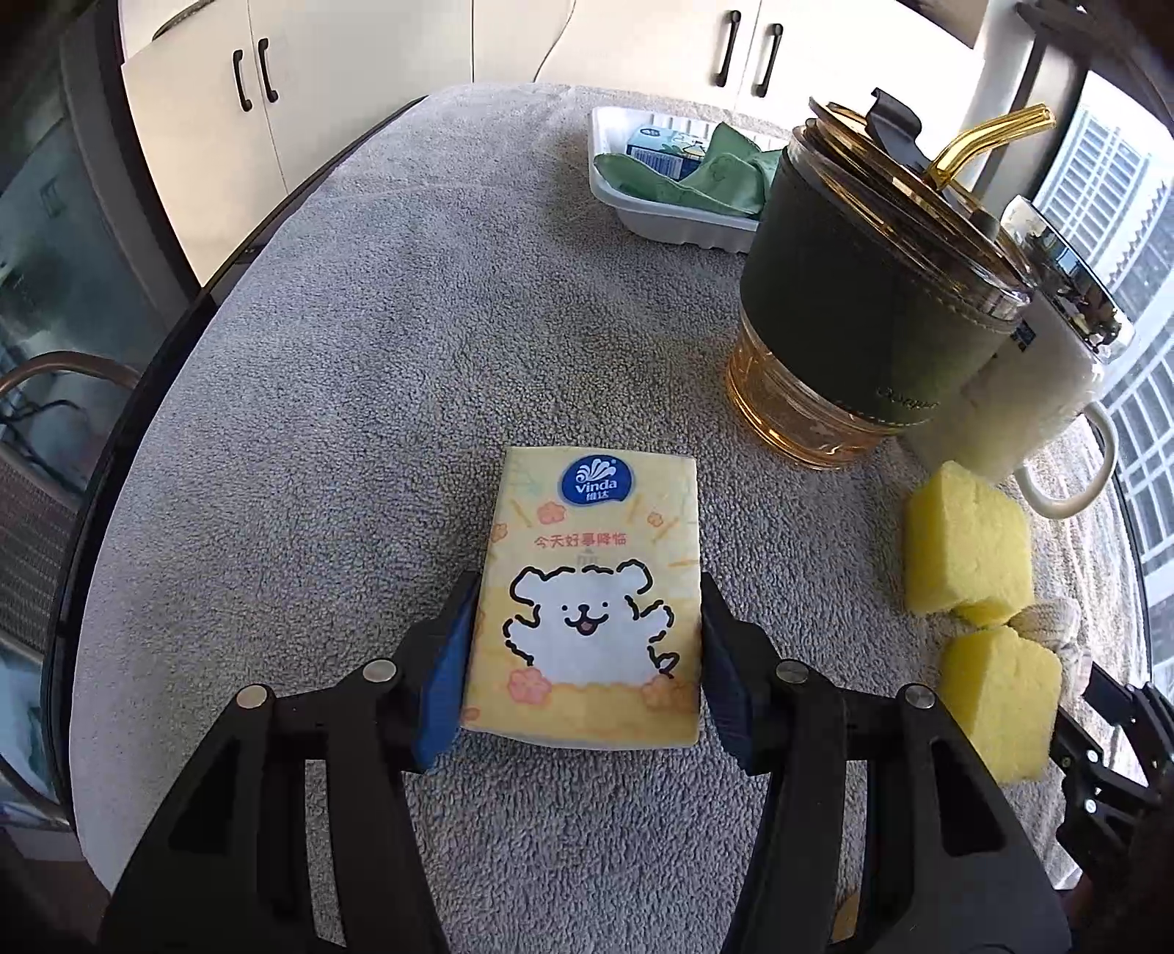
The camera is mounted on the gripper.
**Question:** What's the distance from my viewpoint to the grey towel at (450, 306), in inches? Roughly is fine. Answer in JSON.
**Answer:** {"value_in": 7}

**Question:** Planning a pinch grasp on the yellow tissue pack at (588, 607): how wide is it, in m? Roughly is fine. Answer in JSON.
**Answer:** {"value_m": 0.05}

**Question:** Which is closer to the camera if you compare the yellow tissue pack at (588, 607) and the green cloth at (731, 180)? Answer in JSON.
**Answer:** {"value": "yellow tissue pack"}

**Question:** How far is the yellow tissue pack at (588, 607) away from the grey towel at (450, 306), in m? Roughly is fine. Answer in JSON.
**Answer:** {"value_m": 0.14}

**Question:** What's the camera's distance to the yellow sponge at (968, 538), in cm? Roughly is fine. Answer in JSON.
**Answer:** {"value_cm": 11}

